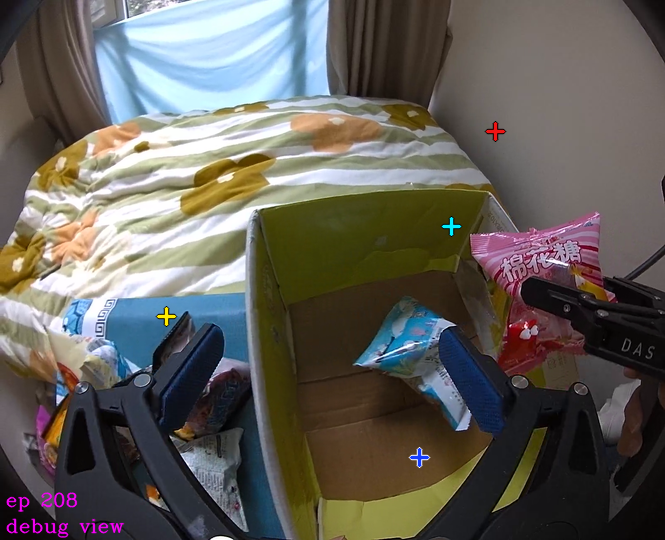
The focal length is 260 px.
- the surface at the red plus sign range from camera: 0.72 m.
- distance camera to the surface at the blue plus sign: 0.21 m.
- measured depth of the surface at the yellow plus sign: 0.28 m.
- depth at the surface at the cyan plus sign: 0.27 m.
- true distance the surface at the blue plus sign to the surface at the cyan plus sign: 0.27 m.
